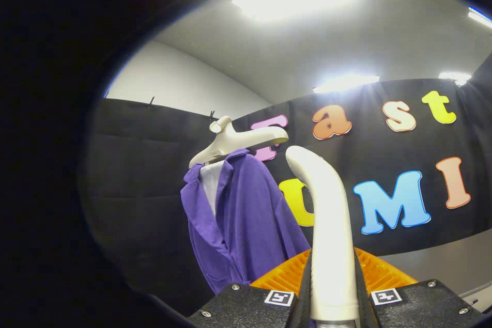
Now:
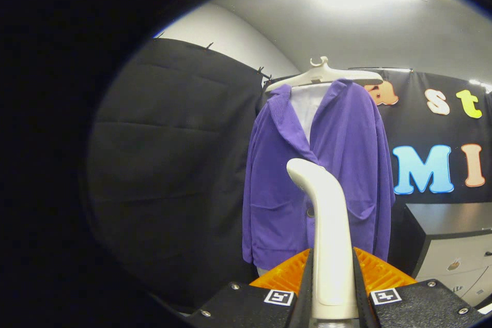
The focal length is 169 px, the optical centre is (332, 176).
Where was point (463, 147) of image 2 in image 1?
[438, 165]
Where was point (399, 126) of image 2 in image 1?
[357, 158]
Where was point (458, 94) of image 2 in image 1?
[424, 99]
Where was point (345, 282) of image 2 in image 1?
on the gripper
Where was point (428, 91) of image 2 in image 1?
[386, 105]
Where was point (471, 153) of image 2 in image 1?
[448, 169]
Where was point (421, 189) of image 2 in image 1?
[392, 226]
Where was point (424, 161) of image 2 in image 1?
[390, 195]
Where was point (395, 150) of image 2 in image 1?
[355, 188]
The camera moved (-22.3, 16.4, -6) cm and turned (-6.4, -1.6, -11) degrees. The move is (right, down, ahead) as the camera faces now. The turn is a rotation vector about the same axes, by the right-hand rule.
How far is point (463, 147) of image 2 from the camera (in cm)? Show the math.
Match in image 1: (438, 165)
Lens distortion: too large to triangulate
Depth by eye: about 79.0 cm
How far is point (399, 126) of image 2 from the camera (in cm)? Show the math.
Match in image 1: (357, 158)
Lens distortion: too large to triangulate
Depth by eye: about 91.3 cm
